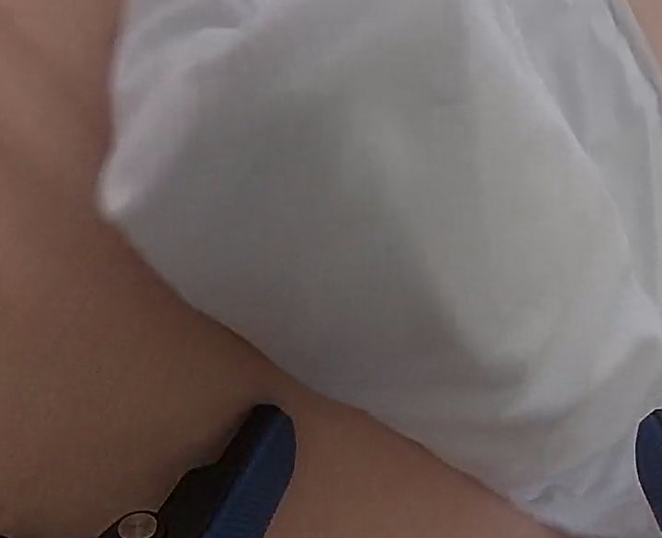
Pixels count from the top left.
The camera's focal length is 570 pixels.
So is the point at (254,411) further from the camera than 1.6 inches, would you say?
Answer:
yep
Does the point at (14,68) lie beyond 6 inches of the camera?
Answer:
nope
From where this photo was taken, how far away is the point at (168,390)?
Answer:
Roughly 3.4 inches from the viewpoint.
